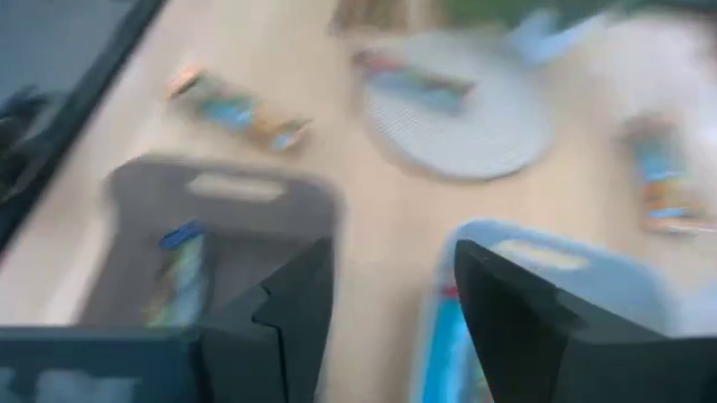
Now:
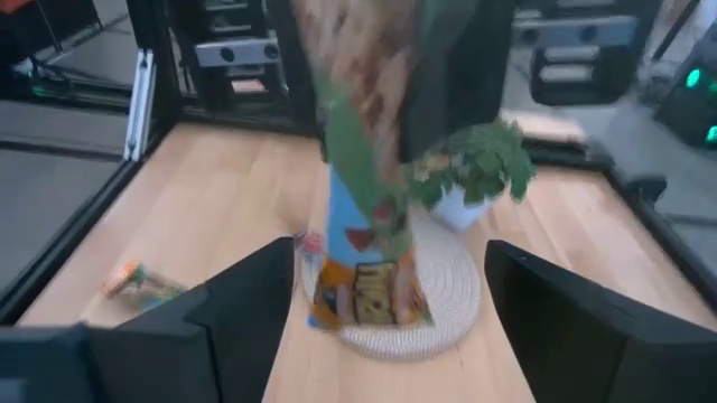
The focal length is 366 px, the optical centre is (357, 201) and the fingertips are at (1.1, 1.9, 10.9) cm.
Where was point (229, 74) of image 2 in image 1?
out of view
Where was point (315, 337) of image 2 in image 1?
[384, 165]
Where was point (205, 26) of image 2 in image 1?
out of view
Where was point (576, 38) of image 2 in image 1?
out of view
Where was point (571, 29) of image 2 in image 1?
out of view
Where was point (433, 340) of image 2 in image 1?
[494, 169]
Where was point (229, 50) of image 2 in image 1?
out of view
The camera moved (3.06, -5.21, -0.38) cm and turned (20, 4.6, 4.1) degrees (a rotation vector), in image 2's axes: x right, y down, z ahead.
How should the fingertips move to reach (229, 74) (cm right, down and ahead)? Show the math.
In image 1: out of view, so can't triangulate
Depth ≈ 17.2 cm
Right of the camera = (x − centre x) × depth ÷ focal length = (229 − 357) × 17.2 ÷ 366 = -6.0 cm
Down from the camera = (y − centre y) × depth ÷ focal length = (74 − 201) × 17.2 ÷ 366 = -6.0 cm
From the fingertips = (right, down, depth) − fingertips = (-6.0, -6.0, 17.2) − (1.1, 1.9, 10.9) = (-7.1, -7.9, 6.3) cm
Would closing now pinch that exact spot? no
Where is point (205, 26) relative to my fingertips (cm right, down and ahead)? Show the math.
In image 1: out of view, so can't triangulate
Depth ≈ 16.3 cm
Right of the camera = (x − centre x) × depth ÷ focal length = (205 − 357) × 16.3 ÷ 366 = -6.8 cm
Down from the camera = (y − centre y) × depth ÷ focal length = (26 − 201) × 16.3 ÷ 366 = -7.8 cm
From the fingertips = (right, down, depth) − fingertips = (-6.8, -7.8, 16.3) − (1.1, 1.9, 10.9) = (-7.9, -9.7, 5.4) cm
Would closing now pinch that exact spot? no
